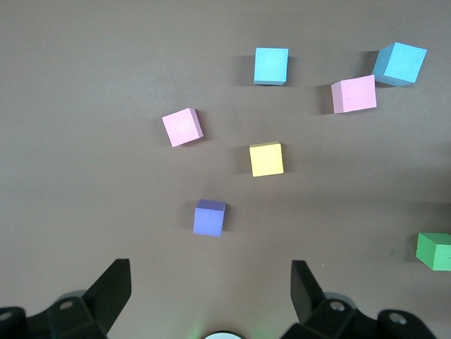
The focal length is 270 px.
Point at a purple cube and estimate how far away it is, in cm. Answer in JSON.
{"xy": [210, 217], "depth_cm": 58.4}
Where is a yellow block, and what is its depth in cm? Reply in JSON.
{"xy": [266, 159], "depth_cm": 54.9}
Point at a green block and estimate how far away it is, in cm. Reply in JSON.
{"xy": [434, 251], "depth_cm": 56.8}
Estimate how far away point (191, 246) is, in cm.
66.6
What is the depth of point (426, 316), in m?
0.66
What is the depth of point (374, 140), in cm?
58.7
